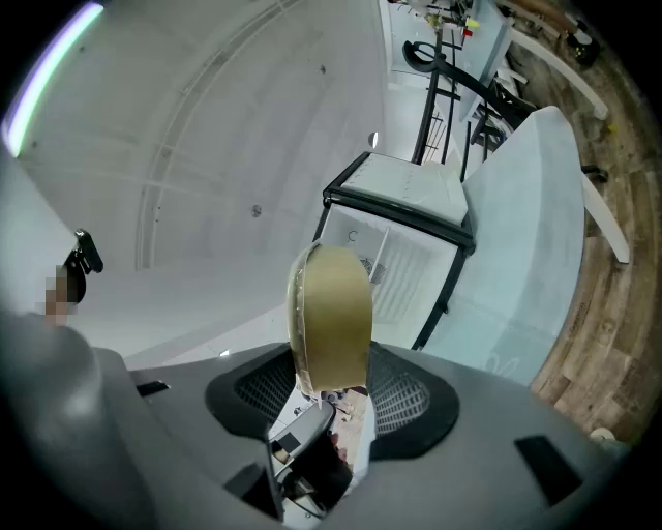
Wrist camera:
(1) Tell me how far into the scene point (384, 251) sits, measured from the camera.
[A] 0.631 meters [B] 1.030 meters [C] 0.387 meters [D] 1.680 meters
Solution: A
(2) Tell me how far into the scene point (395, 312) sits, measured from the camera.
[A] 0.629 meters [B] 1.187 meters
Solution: A
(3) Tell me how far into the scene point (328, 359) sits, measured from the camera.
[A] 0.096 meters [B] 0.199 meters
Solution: A
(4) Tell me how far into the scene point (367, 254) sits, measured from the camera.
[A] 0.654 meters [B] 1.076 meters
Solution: A
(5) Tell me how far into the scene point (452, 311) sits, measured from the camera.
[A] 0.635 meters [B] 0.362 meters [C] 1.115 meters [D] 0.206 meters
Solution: B
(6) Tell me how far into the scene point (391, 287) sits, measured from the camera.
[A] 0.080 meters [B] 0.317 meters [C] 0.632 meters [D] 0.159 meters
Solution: C
